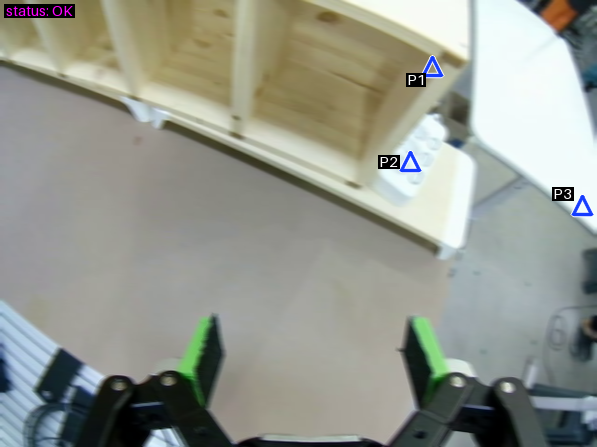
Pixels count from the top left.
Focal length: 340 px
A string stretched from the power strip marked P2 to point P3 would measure 69.7 centimetres.
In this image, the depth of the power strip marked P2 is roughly 50.0 centimetres.
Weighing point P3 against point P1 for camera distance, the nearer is point P1.
